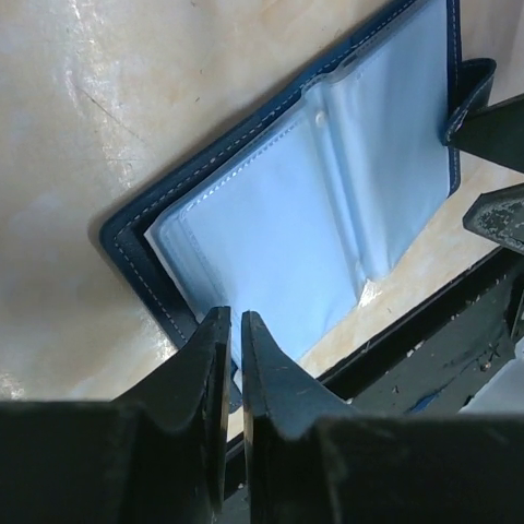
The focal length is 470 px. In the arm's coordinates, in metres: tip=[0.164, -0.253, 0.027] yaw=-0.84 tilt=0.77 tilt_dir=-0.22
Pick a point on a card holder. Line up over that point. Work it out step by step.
Card holder: at (308, 218)
Where the gripper would land: (204, 303)
Error right in the image ≈ 0.032 m
Error up in the image ≈ 0.028 m
Image right, in the arm's axes = (cos(yaw), sin(yaw)) = (cos(-0.84), sin(-0.84)) = (0.667, -0.745)
Image up, in the arm's axes = (-sin(yaw), cos(yaw)) = (0.745, 0.667)
Move = error right × image right + error up × image up = 0.032 × (0.667, -0.745) + 0.028 × (0.745, 0.667) = (0.042, -0.005) m
Goal = tip + move = (0.164, -0.253) + (0.042, -0.005) = (0.206, -0.258) m
Length of the move = √(0.042² + (-0.005)²) = 0.042 m
Already lined up (within 0.02 m)? 0.042 ≥ 0.02, so no
